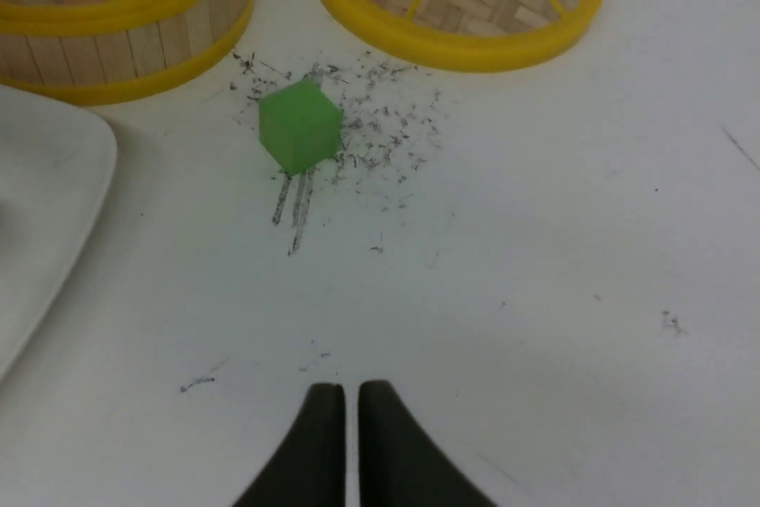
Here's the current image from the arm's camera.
> Give your best guess for how wide the green block at 301,117 is.
A) 102 millimeters B) 213 millimeters C) 49 millimeters
C
